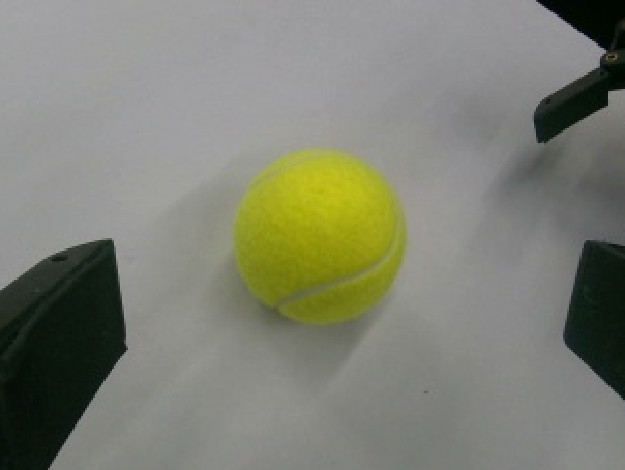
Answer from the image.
Question: From this photo, how wide is the ball at (321, 237) (inches)? Leave out the unit.
Answer: 2.4

